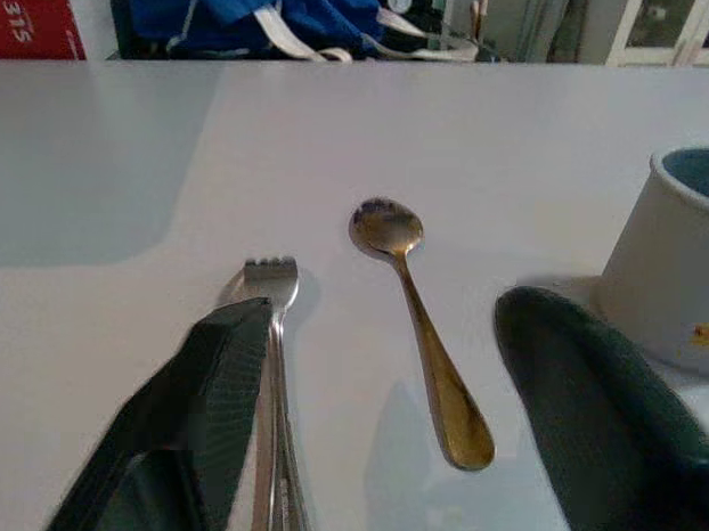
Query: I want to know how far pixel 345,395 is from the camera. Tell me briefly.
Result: The camera is separated from pixel 345,395 by 19.5 centimeters.
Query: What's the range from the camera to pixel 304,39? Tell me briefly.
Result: Pixel 304,39 lies at roughly 71.6 centimeters from the camera.
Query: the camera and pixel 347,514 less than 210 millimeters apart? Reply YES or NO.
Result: YES
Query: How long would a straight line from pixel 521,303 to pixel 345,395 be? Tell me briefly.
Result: Taking depth into account, pixel 521,303 and pixel 345,395 are 11.4 centimeters apart.
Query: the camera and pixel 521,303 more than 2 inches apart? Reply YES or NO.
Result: YES
